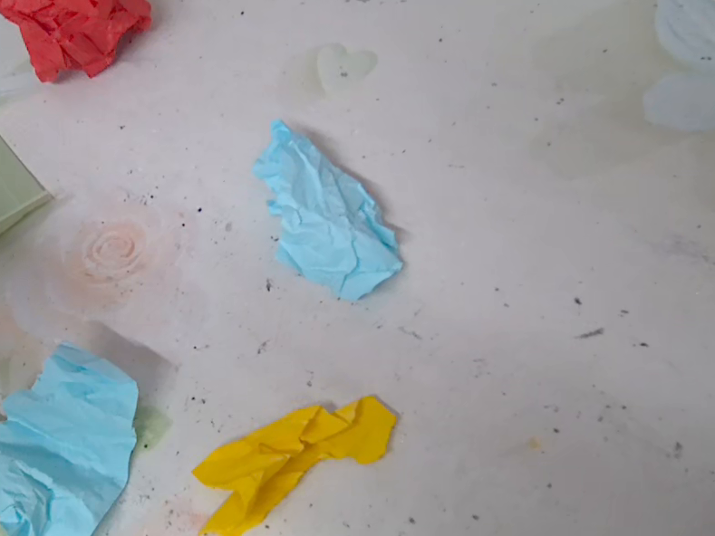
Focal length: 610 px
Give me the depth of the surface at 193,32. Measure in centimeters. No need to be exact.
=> ~38 cm
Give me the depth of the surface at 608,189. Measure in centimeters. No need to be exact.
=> ~31 cm
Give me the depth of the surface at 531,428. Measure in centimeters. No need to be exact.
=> ~26 cm
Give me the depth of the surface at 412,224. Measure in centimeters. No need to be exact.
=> ~31 cm
